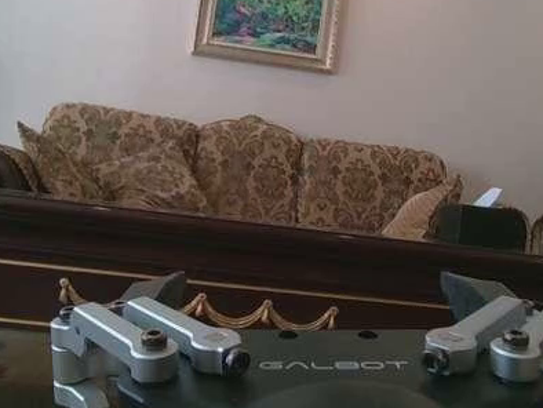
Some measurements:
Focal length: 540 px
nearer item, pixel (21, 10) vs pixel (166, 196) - Pixel (166, 196).
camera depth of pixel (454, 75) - 3.01 m.
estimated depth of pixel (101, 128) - 2.60 m.
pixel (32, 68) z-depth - 2.88 m.
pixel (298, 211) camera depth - 2.63 m.
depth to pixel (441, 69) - 3.01 m.
